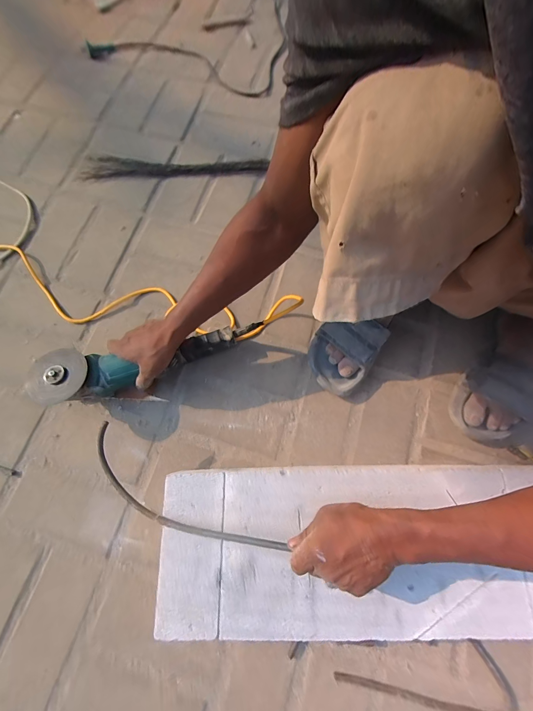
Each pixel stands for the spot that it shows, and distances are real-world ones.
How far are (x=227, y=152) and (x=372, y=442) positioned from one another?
0.700 meters

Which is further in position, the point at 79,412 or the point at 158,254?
the point at 158,254

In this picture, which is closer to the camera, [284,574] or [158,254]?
[284,574]

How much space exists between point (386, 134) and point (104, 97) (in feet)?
2.972

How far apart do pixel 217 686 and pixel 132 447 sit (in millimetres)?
363

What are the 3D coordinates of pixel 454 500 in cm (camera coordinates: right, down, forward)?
(26.9, 20.7, 42.2)

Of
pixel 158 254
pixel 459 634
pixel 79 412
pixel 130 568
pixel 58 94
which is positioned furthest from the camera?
pixel 58 94

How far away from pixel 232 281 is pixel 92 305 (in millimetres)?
357

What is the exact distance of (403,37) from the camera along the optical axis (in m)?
0.126

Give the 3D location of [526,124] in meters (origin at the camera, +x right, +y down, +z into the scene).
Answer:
(0.101, -0.090, 0.115)

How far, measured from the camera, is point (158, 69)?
748 millimetres

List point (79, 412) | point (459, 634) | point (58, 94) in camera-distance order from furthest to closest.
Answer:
point (58, 94) → point (79, 412) → point (459, 634)

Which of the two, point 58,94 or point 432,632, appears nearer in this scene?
point 432,632

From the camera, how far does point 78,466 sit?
50.4 cm

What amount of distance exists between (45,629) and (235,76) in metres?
1.163

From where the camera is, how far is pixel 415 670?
1.376ft

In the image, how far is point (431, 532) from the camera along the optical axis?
0.990ft

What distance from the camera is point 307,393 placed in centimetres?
54.4

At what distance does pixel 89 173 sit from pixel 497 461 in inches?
39.24

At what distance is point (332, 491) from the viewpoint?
427 mm

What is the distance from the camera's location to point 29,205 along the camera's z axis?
0.655 meters

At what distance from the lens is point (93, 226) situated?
639 millimetres

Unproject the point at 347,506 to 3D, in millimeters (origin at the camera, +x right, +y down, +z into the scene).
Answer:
(99, 185, 362)
